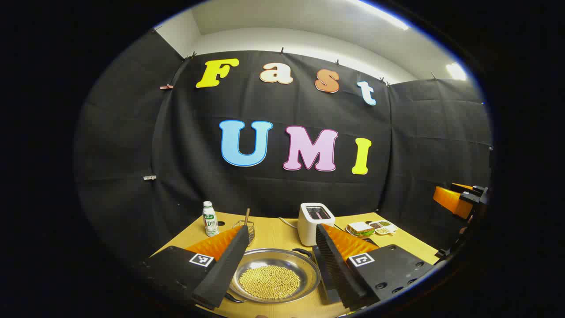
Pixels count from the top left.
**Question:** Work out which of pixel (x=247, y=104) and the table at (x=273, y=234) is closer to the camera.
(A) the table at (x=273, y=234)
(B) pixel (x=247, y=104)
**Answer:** A

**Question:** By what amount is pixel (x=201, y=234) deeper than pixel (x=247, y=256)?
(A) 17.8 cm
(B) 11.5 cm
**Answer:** B

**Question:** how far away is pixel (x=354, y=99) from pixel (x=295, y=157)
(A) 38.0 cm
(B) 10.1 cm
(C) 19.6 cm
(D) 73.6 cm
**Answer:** D

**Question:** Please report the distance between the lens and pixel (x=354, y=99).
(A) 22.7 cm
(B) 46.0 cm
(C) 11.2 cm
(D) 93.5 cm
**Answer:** D

